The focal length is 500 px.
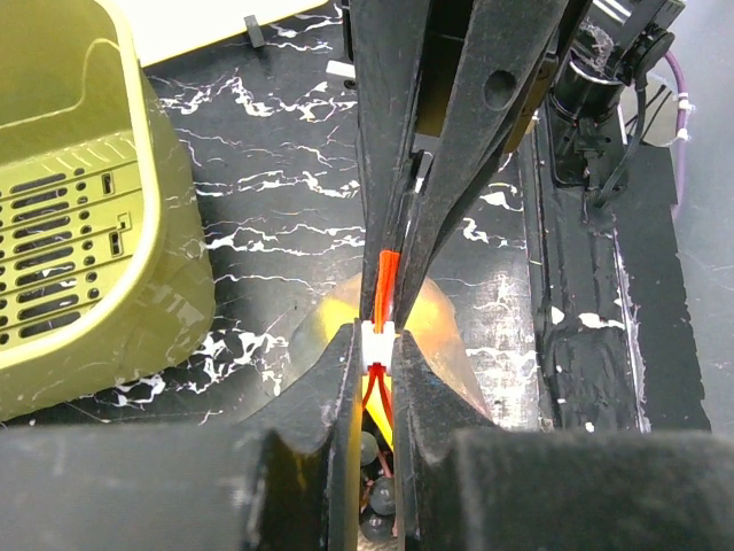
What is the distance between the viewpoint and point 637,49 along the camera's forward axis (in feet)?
1.244

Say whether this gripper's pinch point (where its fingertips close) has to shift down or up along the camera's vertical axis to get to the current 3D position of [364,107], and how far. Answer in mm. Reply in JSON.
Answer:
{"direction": "up", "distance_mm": 65}

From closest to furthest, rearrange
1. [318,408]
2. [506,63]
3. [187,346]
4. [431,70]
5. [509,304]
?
[318,408] → [506,63] → [431,70] → [187,346] → [509,304]

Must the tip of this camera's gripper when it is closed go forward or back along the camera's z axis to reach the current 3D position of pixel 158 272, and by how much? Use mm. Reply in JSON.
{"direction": "forward", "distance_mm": 151}

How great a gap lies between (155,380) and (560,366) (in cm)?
33.7

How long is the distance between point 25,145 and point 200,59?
19.1 cm

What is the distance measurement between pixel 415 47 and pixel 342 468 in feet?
0.323

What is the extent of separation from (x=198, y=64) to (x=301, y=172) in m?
0.180

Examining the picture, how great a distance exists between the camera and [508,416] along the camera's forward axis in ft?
1.285

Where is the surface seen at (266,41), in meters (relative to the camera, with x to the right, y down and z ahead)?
(-0.109, -0.255, 0.545)

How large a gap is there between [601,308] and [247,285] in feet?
1.017

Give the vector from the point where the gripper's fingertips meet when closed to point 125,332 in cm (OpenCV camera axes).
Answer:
(-14.8, 1.4, 15.1)

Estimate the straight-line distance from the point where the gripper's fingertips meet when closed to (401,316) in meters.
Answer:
0.012

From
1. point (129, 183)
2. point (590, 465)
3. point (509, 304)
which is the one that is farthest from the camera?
point (129, 183)

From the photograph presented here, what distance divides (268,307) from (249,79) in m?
0.254

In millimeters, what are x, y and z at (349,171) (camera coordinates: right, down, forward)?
(-17, -100, 480)

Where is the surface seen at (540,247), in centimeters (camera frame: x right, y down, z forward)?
(15.8, -2.5, 44.3)

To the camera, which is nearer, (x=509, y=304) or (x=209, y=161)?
(x=509, y=304)

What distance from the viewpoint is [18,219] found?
0.459 metres

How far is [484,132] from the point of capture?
12.9 centimetres

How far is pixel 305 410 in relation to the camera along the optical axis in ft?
0.290

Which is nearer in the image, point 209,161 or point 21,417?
point 21,417

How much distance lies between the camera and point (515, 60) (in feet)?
0.389

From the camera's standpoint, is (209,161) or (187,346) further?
(209,161)

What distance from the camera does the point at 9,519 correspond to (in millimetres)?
31

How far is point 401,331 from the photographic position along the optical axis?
0.508 ft

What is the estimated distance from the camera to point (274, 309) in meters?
0.433
